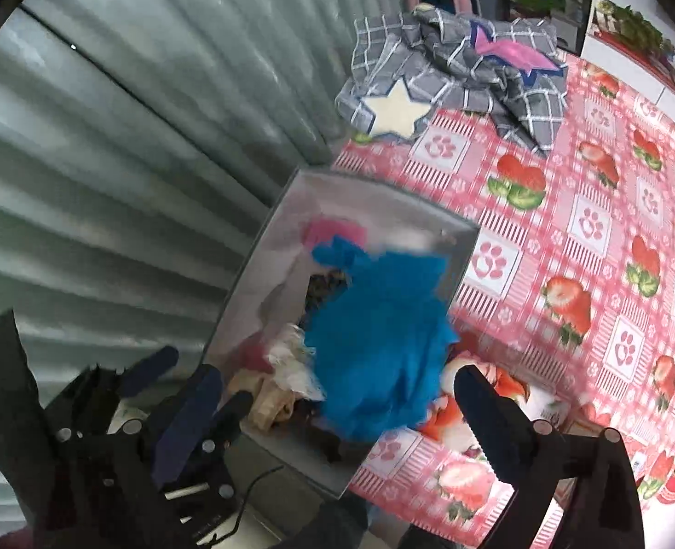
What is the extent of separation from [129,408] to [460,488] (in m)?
0.80

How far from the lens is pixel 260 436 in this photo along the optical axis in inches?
10.06

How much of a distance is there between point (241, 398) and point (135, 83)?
614 mm

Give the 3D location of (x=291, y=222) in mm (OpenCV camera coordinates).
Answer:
(-55, -62, 335)

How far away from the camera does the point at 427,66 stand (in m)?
0.34

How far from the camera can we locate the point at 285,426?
28.9cm

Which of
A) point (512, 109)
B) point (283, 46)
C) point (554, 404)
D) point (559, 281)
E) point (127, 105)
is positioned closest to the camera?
point (554, 404)

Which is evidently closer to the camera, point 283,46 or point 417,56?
point 417,56

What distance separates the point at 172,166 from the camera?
0.54m

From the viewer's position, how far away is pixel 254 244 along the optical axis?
0.29m

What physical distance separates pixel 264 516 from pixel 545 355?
0.72m

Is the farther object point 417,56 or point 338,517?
point 338,517

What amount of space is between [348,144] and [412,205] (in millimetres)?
197

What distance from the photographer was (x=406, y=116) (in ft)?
1.22

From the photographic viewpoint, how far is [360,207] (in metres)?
0.34

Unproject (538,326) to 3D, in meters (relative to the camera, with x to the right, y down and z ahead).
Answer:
(0.239, 0.060, 0.271)

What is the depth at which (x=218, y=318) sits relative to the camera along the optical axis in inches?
11.32

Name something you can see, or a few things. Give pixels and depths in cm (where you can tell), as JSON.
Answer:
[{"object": "pink strawberry sheet", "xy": [587, 256]}, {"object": "star", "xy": [397, 110], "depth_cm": 37.2}]
